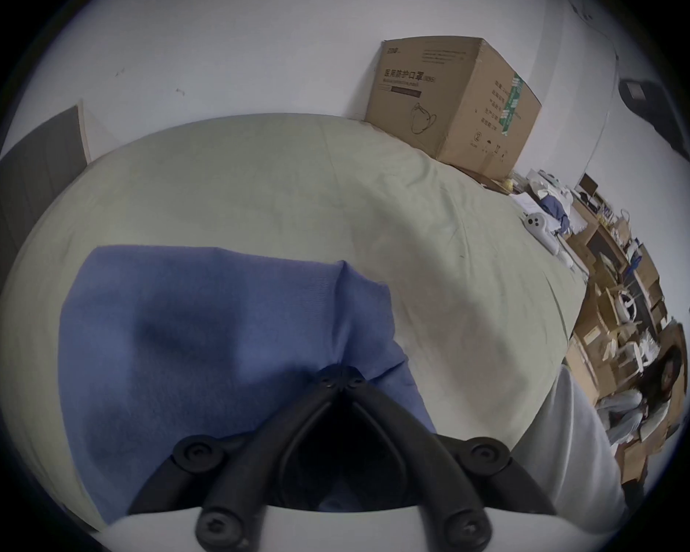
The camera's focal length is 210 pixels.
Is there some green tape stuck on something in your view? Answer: Yes, there is.
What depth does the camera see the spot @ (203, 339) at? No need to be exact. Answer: 102 millimeters
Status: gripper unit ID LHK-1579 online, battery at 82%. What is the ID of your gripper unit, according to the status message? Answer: LHK-1579
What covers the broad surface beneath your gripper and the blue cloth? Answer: A pale green sheet
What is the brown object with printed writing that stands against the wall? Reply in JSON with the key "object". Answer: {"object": "cardboard box"}
